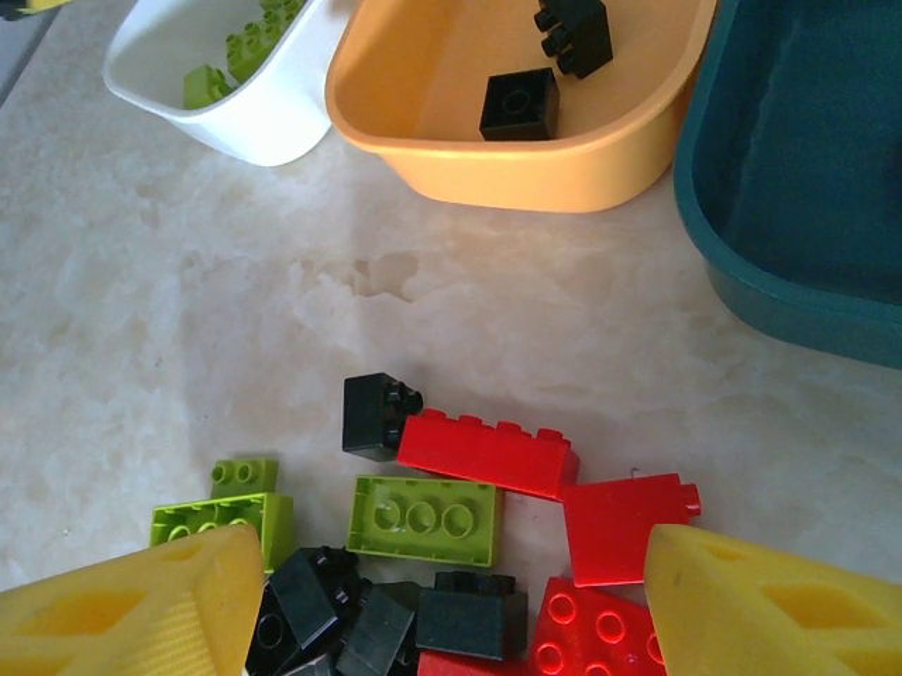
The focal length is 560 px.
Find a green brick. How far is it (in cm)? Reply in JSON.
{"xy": [245, 475], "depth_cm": 26.7}
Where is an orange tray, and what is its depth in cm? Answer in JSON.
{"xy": [415, 62], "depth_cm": 29.9}
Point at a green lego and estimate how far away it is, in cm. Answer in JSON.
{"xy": [430, 520], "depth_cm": 22.6}
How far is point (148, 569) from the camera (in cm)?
7.3
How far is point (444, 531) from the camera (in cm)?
22.2
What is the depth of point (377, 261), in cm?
29.3
